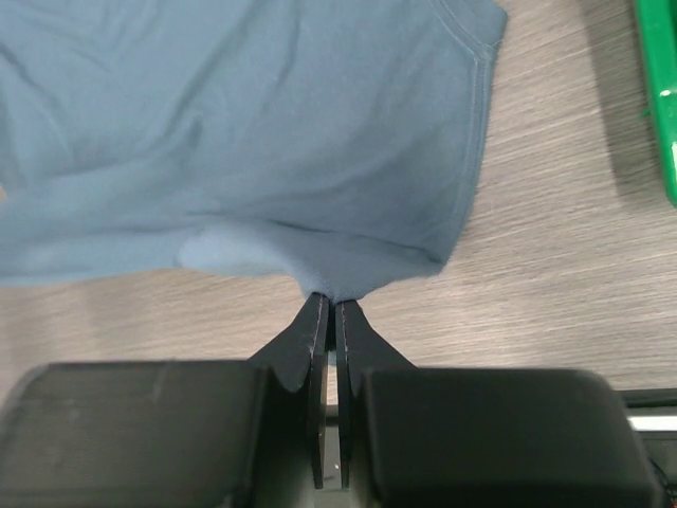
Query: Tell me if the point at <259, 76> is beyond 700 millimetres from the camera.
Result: No.
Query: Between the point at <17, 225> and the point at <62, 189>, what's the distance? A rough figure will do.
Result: It comes to 88 millimetres.
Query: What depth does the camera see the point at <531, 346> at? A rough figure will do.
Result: Roughly 293 millimetres from the viewpoint.
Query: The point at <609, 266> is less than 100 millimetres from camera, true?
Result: No.
